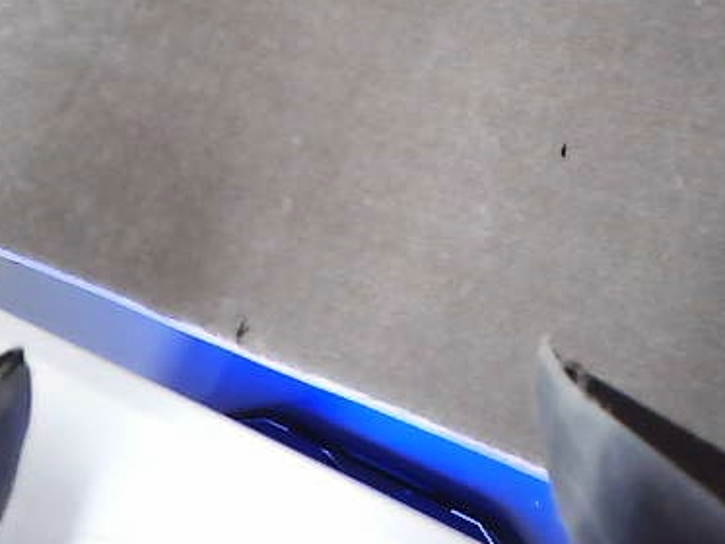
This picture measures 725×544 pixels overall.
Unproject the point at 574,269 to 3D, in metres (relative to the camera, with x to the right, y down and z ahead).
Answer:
(0.086, -0.002, 0.366)

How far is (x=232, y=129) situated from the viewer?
42.3cm

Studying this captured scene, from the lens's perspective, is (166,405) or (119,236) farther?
(119,236)

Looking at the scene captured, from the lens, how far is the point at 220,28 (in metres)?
0.440

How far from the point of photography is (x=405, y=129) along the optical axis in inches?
15.78

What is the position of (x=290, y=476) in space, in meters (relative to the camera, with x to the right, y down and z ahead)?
(-0.030, 0.085, 0.370)

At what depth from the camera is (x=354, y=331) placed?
38.1cm

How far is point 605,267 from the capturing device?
0.363m

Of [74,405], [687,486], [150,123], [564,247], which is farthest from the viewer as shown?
[150,123]

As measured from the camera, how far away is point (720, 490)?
0.096 meters

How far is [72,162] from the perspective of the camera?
17.34 inches

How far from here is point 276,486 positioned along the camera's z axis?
37.0 centimetres

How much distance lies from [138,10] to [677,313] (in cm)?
30.5

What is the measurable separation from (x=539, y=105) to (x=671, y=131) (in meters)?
0.055

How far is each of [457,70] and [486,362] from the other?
0.135m

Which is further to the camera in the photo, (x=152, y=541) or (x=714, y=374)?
(x=152, y=541)

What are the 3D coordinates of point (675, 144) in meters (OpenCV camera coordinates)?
(0.128, -0.053, 0.369)

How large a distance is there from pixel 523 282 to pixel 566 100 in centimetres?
8.4

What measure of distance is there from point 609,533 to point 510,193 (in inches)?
10.82

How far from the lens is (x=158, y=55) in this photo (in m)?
0.445

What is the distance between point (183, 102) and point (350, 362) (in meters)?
0.161

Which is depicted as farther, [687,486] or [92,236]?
[92,236]

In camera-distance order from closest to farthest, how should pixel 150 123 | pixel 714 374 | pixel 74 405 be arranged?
pixel 714 374 < pixel 74 405 < pixel 150 123
